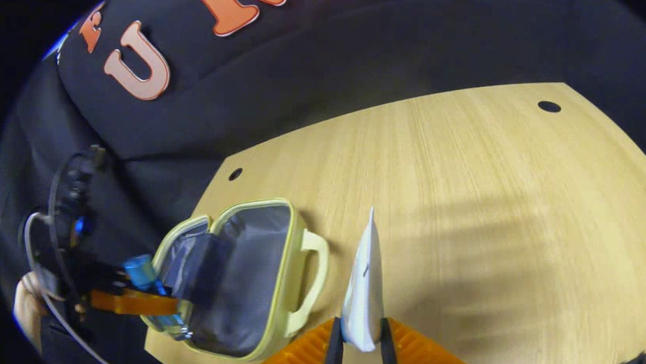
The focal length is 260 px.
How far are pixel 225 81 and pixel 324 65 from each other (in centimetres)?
25.5

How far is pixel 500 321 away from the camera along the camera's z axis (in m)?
0.187

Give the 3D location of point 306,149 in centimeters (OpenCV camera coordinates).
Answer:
(-4.1, -9.3, 63.2)

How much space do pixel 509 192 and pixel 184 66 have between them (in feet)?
2.533

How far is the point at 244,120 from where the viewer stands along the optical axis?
690 millimetres

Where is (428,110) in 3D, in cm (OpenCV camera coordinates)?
(23.9, -19.7, 53.0)

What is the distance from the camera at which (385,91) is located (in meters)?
0.569

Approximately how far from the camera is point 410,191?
1.285ft

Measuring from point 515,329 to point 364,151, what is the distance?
17.75 inches

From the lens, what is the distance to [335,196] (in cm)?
46.6

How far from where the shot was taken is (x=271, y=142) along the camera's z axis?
77.1 centimetres

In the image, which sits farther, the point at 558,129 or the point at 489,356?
the point at 558,129

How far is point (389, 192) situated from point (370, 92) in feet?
1.051

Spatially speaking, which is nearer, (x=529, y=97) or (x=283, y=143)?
(x=529, y=97)

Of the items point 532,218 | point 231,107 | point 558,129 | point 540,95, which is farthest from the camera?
point 231,107

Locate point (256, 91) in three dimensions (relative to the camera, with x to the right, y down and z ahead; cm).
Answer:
(-17.6, -26.8, 60.3)

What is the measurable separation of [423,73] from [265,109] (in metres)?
0.415

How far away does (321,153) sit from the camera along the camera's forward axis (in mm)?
588

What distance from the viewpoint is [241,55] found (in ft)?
1.655

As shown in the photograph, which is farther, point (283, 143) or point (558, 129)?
point (283, 143)

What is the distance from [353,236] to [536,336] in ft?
1.022

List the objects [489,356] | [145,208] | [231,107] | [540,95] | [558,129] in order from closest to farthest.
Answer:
[489,356]
[558,129]
[540,95]
[231,107]
[145,208]

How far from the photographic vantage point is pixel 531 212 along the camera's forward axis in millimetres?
259
